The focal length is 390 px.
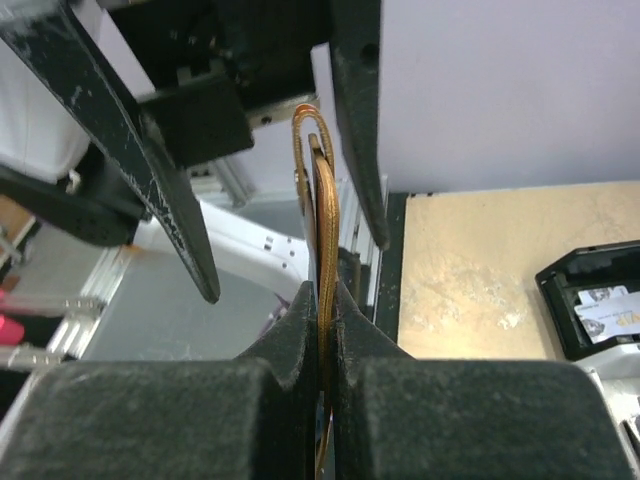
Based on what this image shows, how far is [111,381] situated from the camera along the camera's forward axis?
0.03 meters

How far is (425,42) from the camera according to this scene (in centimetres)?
51.7

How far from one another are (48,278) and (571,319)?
2446 millimetres

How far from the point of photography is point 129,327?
27.06 inches

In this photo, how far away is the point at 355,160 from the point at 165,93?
87 millimetres

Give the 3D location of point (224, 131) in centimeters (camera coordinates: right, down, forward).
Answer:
(-5.0, -5.6, 19.3)

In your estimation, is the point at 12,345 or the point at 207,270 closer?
the point at 207,270

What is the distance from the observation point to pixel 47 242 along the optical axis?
232.5cm

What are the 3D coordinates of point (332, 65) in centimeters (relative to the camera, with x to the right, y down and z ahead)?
(0.2, -7.2, 15.7)

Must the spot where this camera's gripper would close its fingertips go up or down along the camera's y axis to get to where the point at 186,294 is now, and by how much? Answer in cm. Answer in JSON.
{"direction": "down", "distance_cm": 7.2}

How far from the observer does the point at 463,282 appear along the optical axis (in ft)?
1.86

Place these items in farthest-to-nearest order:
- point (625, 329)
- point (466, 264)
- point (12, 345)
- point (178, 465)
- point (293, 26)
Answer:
point (12, 345) > point (466, 264) > point (625, 329) > point (293, 26) > point (178, 465)

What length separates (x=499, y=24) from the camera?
18.99 inches

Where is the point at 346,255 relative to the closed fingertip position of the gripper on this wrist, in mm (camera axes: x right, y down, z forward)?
(26, -3, 335)

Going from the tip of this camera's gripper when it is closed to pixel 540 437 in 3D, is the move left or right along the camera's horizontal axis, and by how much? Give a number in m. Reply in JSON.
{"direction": "right", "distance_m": 0.018}

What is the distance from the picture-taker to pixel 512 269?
1.827 feet

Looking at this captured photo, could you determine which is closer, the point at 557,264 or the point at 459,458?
the point at 459,458

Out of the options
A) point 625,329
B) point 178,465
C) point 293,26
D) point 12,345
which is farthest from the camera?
point 12,345

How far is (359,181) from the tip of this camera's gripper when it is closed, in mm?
49

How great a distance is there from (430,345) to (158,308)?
471 mm

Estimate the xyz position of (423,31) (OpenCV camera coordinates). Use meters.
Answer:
(0.126, -0.278, 0.507)

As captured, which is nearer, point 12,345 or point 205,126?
point 205,126

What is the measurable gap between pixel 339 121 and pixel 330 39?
34 mm

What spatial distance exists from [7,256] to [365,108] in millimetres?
2821

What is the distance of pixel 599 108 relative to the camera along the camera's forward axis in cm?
54.3

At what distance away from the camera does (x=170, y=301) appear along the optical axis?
69.7 cm

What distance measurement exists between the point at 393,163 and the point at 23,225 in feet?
8.50
